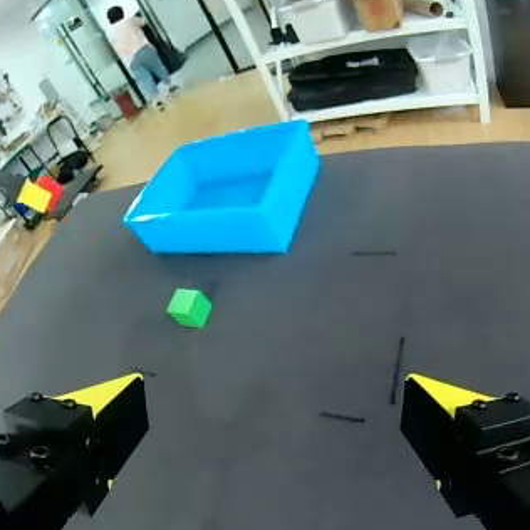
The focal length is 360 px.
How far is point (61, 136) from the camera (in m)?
3.527
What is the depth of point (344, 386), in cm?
27.0
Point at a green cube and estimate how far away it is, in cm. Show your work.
Location: (190, 307)
Edges: (166, 308), (212, 308)
Size in pixels = 212 − 166 = 46 px
True size ≈ 4.9 cm
Depth = focal length × true size ÷ size in pixels = 360 × 4.9 ÷ 46 = 38.3 cm
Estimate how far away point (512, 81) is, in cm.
138.7
